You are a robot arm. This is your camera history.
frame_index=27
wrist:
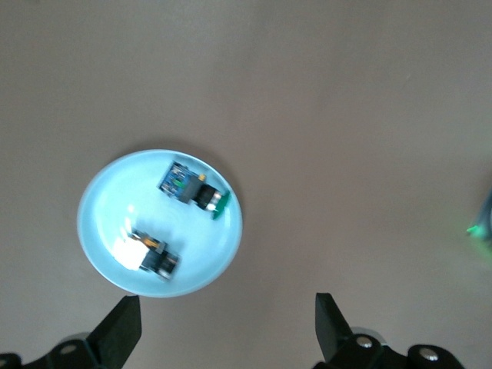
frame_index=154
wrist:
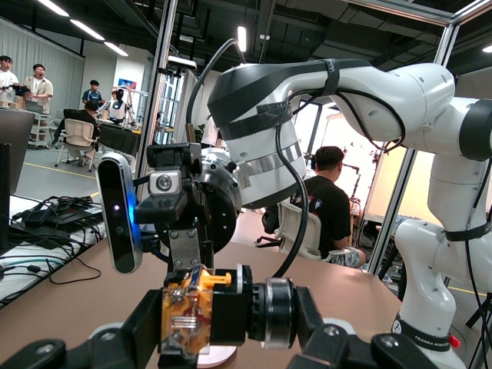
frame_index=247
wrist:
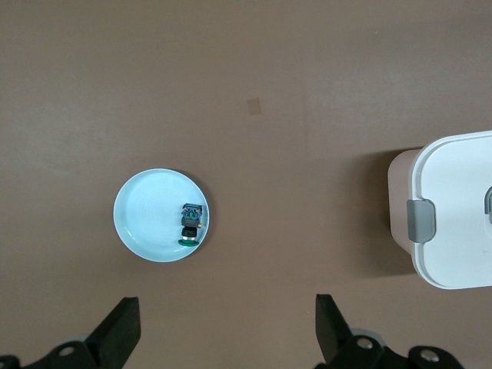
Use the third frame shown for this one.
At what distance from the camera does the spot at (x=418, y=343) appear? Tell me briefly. The depth at the spot at (x=418, y=343) is 24.8in.
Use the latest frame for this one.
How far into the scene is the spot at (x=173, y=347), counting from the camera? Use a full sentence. Judging by eye, the spot at (x=173, y=347) is 24.8in from the camera.
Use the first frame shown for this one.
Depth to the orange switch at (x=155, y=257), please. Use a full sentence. The distance from the camera to the orange switch at (x=155, y=257) is 13.8in.
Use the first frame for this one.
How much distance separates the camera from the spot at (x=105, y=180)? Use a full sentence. The distance between the lens and the spot at (x=105, y=180) is 13.1in.
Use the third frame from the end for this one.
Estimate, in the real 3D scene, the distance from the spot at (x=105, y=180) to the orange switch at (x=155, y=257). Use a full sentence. A straight line from the spot at (x=105, y=180) to the orange switch at (x=155, y=257) would be 4.1in long.
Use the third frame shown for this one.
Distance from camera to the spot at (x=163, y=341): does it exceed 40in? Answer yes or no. no
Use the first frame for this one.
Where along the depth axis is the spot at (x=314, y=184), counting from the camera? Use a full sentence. From where the picture was taken, the spot at (x=314, y=184) is about 15.4in away.
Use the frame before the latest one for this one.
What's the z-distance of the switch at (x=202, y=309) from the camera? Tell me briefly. From the lens, the switch at (x=202, y=309) is about 5.5in away.
